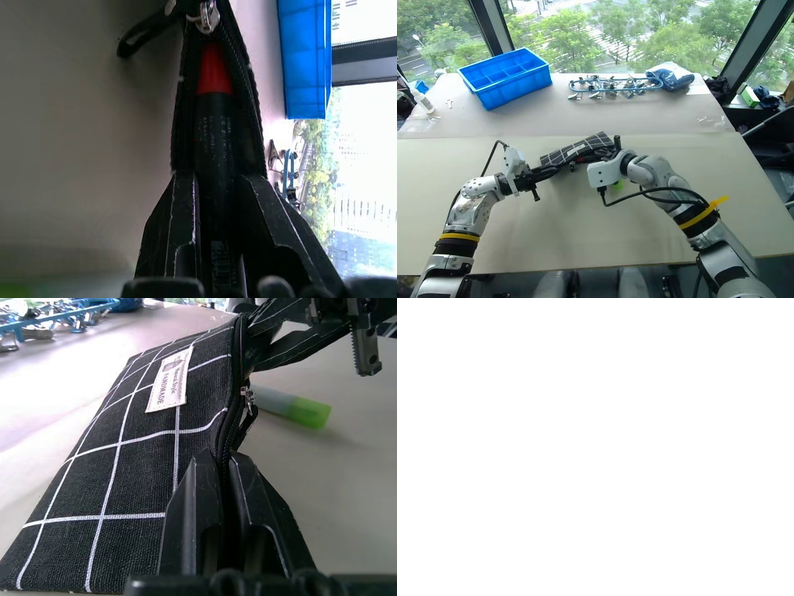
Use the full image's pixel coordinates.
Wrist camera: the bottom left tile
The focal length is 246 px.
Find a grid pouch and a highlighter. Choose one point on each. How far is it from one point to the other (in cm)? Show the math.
Grid pouch: pixel (125, 478), depth ≈ 12.2 cm
Highlighter: pixel (291, 409), depth ≈ 22.5 cm
Difference in the image plane ≈ 13.3 cm
Depth difference = 22.5 − 12.2 = 10.3 cm
Distance = √(difference in the image plane² + depth difference²) = √(13.3² + 10.3²) = 16.8 cm
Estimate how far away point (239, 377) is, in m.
0.13
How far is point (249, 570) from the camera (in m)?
0.06
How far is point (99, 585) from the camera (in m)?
0.10
